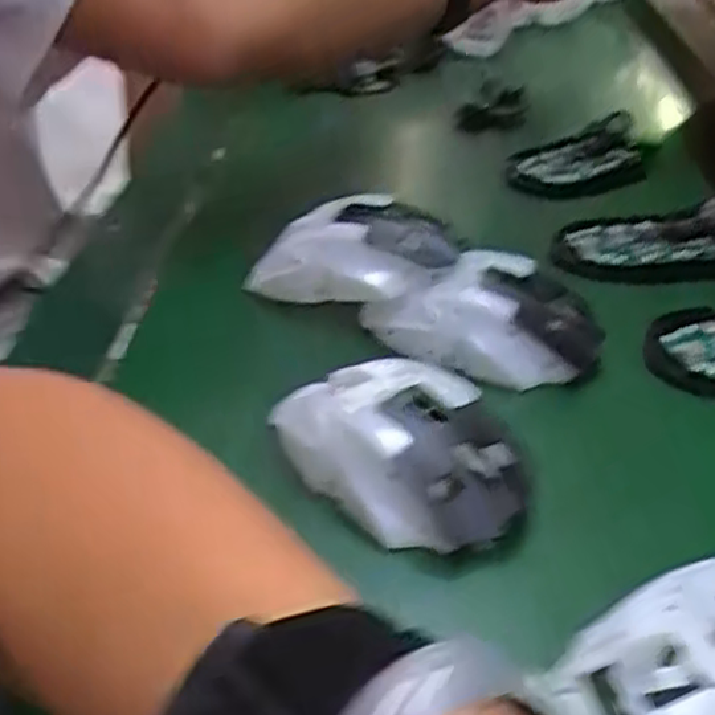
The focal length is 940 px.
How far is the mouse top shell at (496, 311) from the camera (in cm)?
43.8
